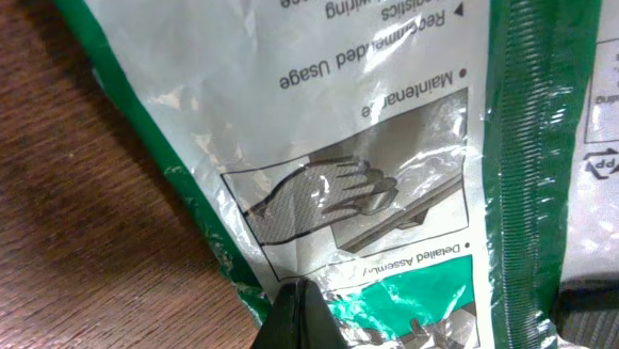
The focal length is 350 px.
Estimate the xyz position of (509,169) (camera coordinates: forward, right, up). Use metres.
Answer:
(0.092, 0.053, 0.001)

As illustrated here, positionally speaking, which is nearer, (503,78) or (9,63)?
(9,63)

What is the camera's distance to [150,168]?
0.068 meters

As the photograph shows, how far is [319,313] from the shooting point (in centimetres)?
7.6

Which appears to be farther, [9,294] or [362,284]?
[362,284]

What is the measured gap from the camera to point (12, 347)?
2.61 inches

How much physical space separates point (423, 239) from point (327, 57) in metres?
0.055

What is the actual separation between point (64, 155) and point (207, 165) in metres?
0.025

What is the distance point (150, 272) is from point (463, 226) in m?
0.081

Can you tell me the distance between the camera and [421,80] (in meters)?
0.075

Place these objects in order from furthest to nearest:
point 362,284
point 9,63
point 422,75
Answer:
point 362,284, point 422,75, point 9,63

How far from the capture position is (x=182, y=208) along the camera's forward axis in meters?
0.074

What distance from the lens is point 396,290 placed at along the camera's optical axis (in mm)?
99

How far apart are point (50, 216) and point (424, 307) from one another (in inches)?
3.89

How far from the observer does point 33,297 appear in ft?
0.215

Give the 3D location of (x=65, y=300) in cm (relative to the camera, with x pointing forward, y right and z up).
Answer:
(6.9, -5.0, -2.6)

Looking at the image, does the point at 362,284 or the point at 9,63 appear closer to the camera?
the point at 9,63

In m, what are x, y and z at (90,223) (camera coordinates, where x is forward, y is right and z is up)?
(0.067, -0.043, -0.010)

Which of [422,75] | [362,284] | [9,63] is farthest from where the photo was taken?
[362,284]

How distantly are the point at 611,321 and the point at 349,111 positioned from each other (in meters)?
0.099

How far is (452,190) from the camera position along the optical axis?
90 mm

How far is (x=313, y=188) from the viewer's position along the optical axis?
7.7cm

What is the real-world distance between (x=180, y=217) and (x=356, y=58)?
50 millimetres
